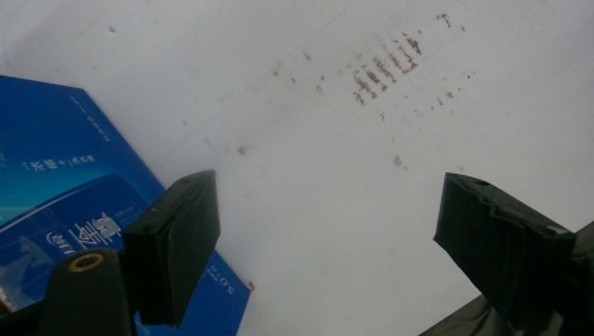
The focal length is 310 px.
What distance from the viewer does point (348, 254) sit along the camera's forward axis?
296mm

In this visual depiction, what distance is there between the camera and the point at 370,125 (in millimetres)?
278

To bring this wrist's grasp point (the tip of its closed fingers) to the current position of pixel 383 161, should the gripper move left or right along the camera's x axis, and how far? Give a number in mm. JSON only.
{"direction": "right", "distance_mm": 70}

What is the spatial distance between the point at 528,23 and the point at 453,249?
0.911 feet

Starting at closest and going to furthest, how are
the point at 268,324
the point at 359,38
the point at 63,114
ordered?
the point at 63,114 < the point at 359,38 < the point at 268,324

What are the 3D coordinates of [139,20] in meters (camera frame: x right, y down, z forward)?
(-0.139, -0.130, 0.265)

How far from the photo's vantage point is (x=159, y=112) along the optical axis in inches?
10.89

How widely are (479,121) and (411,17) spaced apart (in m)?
0.112

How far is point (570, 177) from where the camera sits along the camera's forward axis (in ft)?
0.933

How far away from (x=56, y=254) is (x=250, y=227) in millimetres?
160

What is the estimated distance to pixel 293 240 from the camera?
0.294 metres

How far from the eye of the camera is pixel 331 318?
306 mm

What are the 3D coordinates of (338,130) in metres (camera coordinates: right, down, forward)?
(0.037, -0.034, 0.278)

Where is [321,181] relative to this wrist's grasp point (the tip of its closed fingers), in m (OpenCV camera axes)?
(0.013, 0.005, 0.172)

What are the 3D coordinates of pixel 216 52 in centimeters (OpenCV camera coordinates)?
(-7.2, -10.3, 26.9)

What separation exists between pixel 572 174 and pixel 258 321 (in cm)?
33.4

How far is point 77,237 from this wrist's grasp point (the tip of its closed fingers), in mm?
146

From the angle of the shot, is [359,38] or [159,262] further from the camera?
[359,38]

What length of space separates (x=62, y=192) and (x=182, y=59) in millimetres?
149

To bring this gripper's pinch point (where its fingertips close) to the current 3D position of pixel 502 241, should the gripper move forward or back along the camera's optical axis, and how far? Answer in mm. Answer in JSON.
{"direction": "back", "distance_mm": 42}

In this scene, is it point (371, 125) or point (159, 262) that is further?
point (371, 125)

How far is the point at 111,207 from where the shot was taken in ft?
0.676

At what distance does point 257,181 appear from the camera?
28.6 cm

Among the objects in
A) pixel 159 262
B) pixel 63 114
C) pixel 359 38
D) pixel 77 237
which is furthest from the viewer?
pixel 359 38

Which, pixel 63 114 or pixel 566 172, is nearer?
pixel 63 114

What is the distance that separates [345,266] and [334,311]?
0.049 meters

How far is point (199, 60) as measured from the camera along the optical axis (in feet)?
0.885
